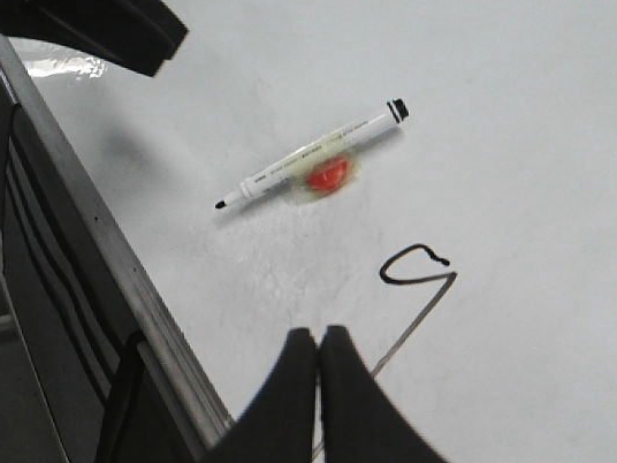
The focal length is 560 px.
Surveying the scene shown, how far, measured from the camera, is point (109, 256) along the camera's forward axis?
41.4 cm

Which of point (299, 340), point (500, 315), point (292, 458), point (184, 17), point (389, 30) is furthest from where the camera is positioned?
point (184, 17)

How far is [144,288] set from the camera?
15.43 inches

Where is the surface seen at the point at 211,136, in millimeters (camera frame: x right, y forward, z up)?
(-74, 431, 73)

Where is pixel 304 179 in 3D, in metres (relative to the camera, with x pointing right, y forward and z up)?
(-0.003, 0.370, 0.035)

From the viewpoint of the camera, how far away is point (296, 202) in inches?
14.87

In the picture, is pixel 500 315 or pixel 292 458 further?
pixel 500 315

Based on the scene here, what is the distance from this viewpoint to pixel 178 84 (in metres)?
0.47

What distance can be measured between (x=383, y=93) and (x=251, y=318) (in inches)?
6.94

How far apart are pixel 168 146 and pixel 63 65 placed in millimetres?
179

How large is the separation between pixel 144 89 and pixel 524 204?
327 millimetres

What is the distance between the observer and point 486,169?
1.098ft

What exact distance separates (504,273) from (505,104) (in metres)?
0.11

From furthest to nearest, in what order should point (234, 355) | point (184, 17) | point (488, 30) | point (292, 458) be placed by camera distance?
point (184, 17)
point (488, 30)
point (234, 355)
point (292, 458)

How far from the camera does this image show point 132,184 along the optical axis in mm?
440

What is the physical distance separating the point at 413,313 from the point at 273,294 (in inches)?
3.54

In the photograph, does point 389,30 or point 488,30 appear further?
point 389,30

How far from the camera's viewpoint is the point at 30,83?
54.3 centimetres

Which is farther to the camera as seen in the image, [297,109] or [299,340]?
[297,109]

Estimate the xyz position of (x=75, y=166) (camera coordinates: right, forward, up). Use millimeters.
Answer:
(-192, 470, 54)

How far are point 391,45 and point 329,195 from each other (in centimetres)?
12.3

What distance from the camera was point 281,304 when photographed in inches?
13.77

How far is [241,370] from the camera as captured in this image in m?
0.34
